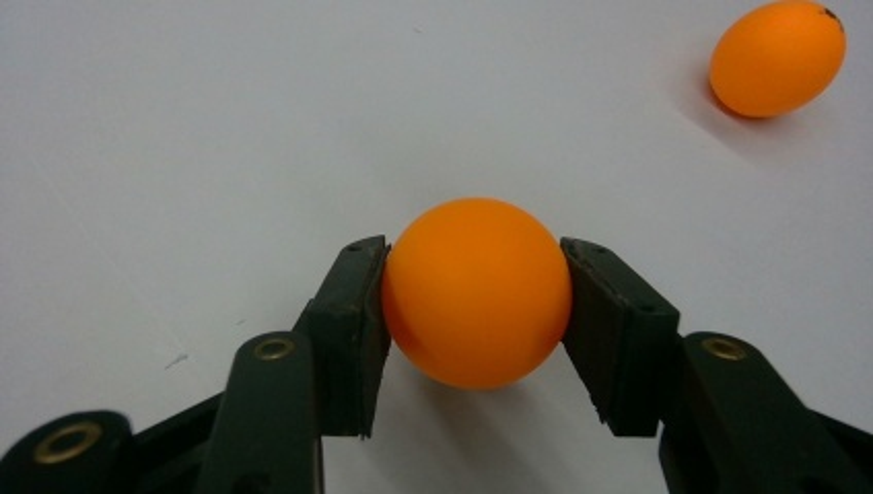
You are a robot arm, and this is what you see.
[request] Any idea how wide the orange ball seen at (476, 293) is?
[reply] 3.5 cm
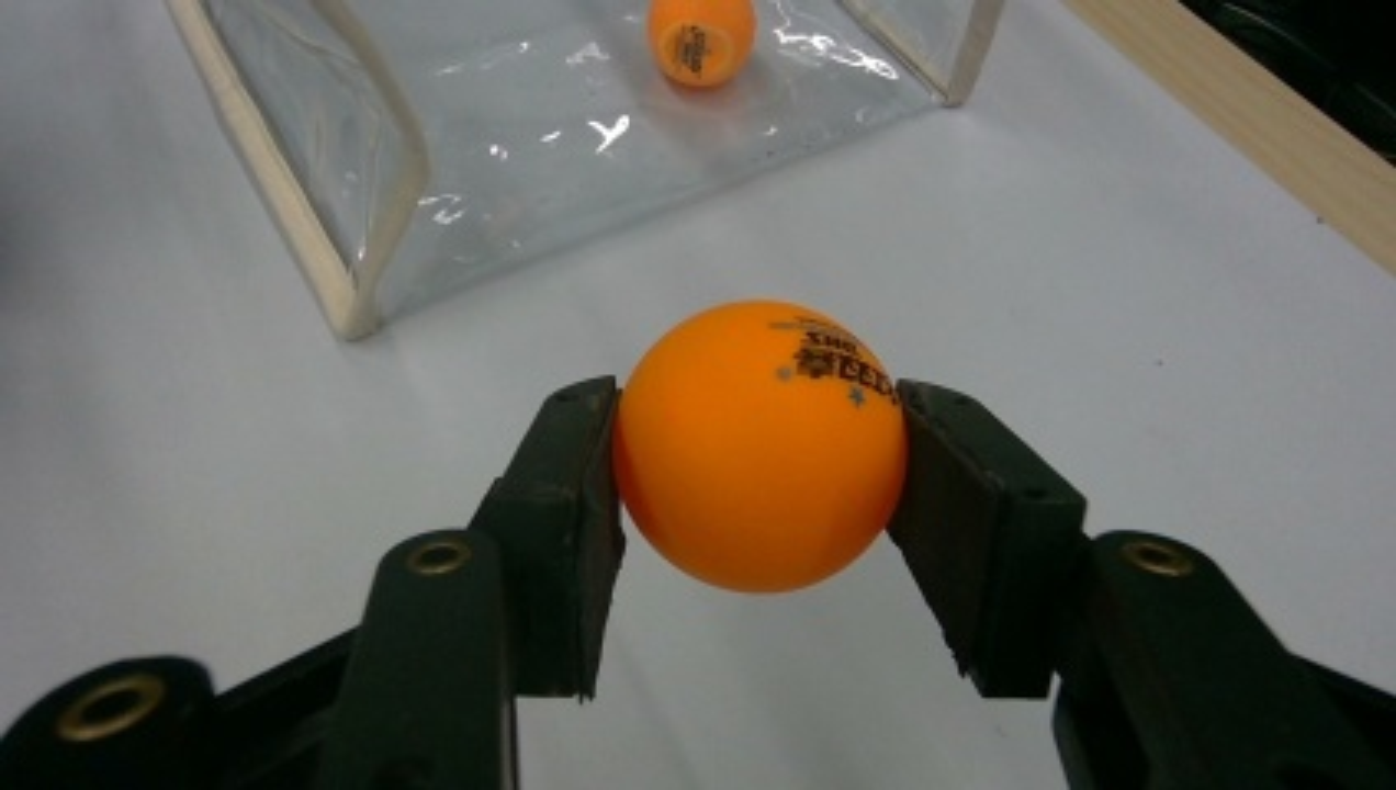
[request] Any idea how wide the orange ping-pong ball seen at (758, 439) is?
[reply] 3.5 cm
